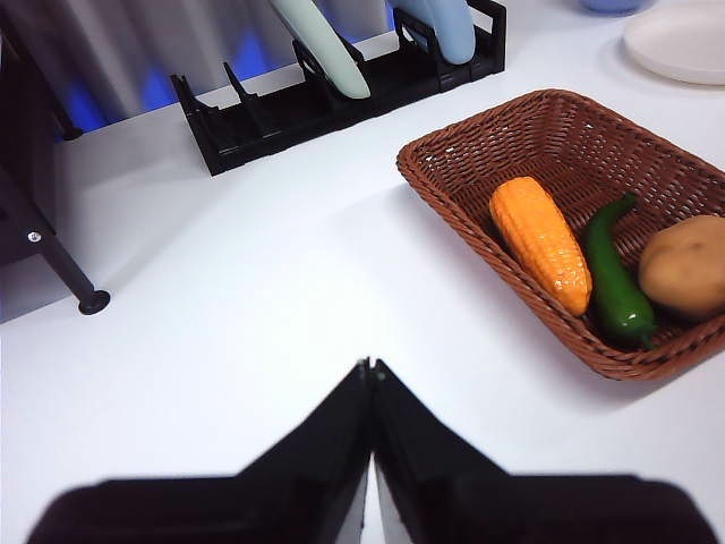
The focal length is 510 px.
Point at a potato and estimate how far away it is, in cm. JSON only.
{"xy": [687, 266], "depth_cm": 33.0}
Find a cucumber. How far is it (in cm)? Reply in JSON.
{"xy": [612, 272], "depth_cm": 36.6}
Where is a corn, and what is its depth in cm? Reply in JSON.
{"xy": [543, 243], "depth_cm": 37.5}
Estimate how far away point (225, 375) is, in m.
0.41
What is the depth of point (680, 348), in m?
0.30
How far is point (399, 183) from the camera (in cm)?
55.1
